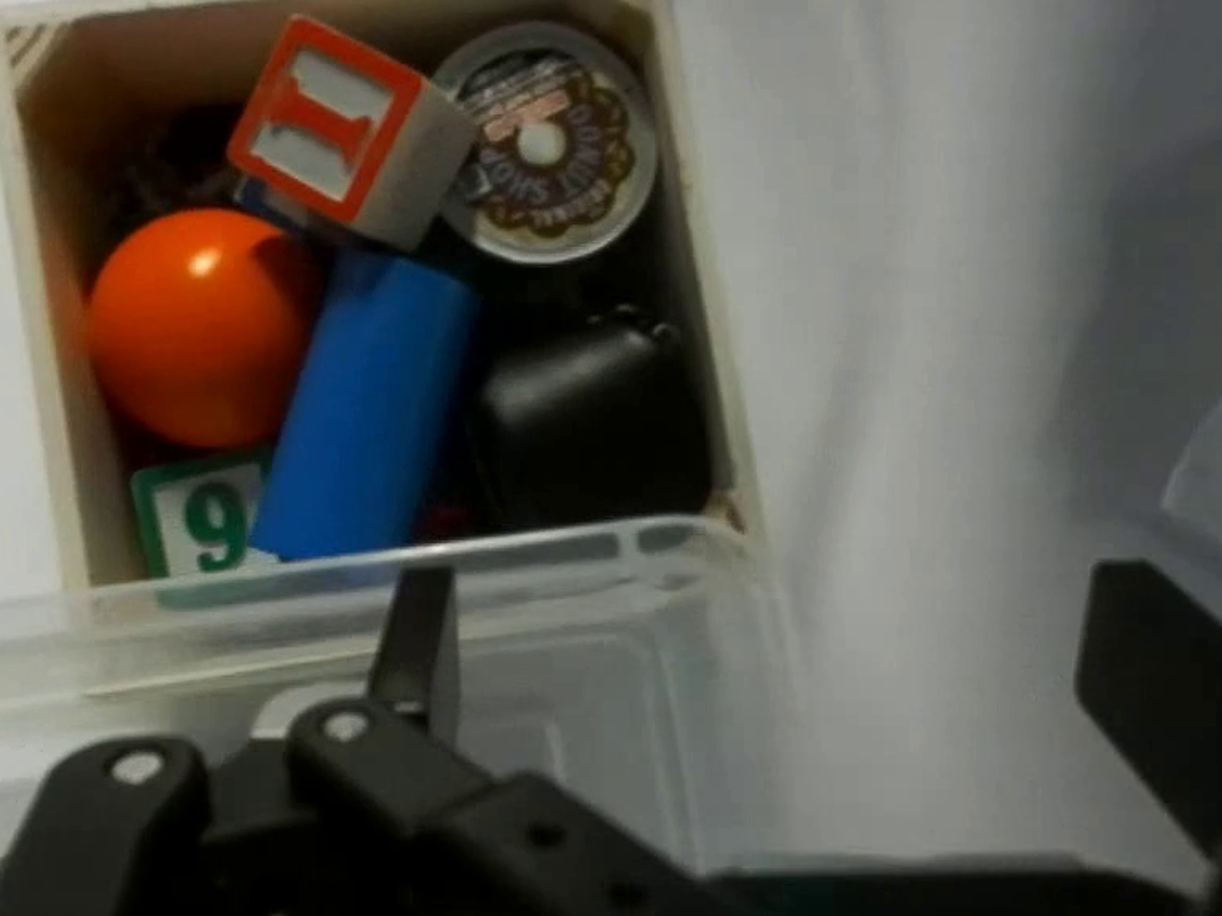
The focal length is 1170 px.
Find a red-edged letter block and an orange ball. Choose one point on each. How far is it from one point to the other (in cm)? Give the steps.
Red-edged letter block: at (330, 125), depth ≈ 20.4 cm
Orange ball: at (195, 340), depth ≈ 22.0 cm
Difference across the image ≈ 4.6 cm
Depth difference = 22.0 − 20.4 = 1.6 cm
Straight-line distance = √(difference across the image² + depth difference²) = √(4.6² + 1.6²) = 4.9 cm
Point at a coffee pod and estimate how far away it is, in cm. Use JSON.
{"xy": [553, 148], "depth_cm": 23.5}
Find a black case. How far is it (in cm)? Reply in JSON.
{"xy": [593, 419], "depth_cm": 23.3}
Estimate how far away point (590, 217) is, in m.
0.237
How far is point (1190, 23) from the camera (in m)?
0.303
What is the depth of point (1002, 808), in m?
0.284
